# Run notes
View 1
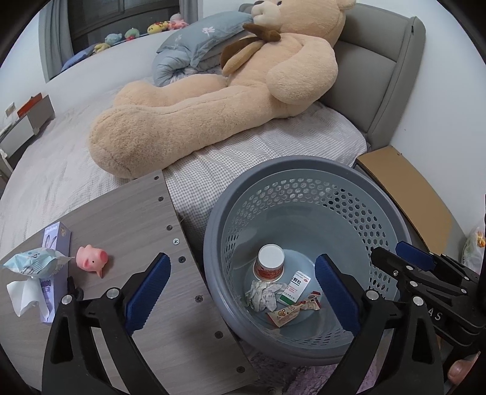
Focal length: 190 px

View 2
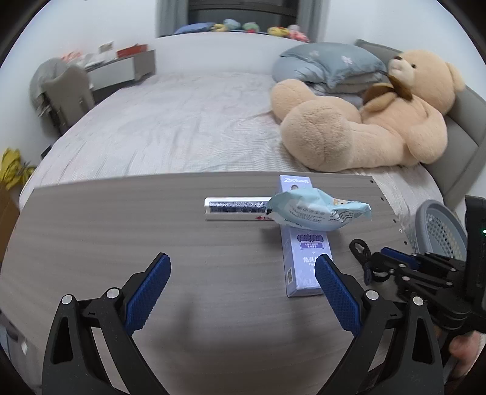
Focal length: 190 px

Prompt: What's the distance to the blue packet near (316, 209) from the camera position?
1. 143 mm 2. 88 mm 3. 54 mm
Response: 1.

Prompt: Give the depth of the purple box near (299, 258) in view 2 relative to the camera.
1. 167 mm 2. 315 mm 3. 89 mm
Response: 1.

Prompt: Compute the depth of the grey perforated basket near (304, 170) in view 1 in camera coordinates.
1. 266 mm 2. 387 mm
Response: 1.

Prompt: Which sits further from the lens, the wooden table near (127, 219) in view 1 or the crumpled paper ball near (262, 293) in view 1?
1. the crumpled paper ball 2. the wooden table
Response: 1.

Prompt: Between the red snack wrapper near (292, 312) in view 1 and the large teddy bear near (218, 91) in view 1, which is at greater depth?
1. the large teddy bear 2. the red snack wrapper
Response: 1.

